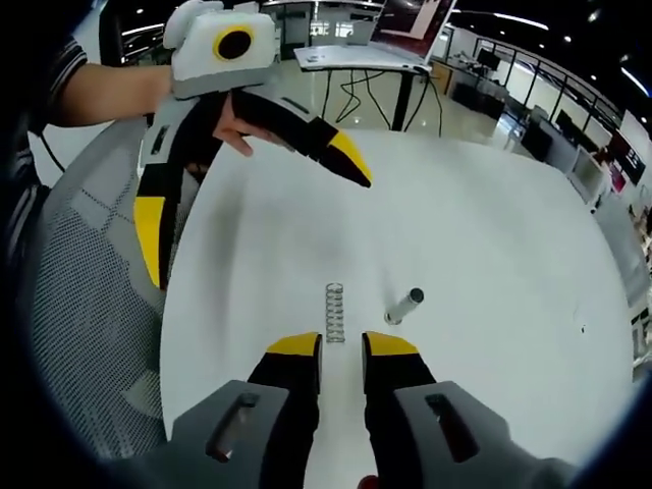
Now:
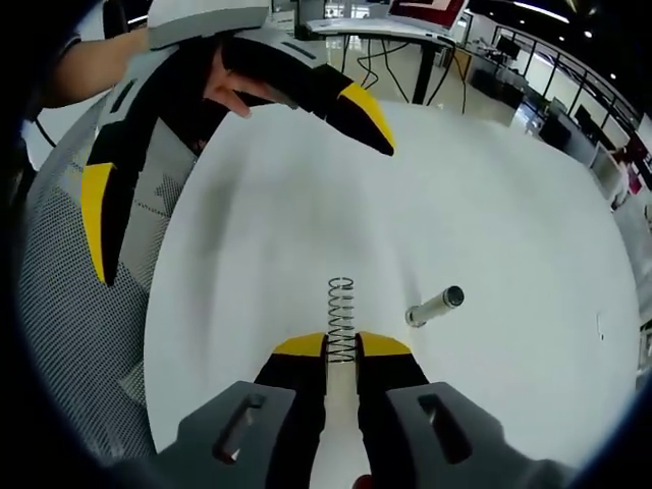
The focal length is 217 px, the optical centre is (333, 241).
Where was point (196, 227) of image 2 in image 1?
[207, 247]
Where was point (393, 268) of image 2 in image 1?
[373, 276]
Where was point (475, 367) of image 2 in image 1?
[448, 354]
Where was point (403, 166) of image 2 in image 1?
[382, 190]
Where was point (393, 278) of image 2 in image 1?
[374, 284]
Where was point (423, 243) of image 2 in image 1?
[398, 256]
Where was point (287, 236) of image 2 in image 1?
[287, 254]
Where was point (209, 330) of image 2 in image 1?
[224, 332]
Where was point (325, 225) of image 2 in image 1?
[317, 244]
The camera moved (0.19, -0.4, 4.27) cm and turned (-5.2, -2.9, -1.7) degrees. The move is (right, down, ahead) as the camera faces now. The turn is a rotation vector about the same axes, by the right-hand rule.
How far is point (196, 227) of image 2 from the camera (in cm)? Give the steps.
Match in image 1: (207, 247)
Lens distortion: too large to triangulate
Estimated depth: about 18.1 cm
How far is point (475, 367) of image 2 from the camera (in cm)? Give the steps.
Match in image 1: (448, 354)
Lens distortion: too large to triangulate
Estimated depth: about 11.8 cm
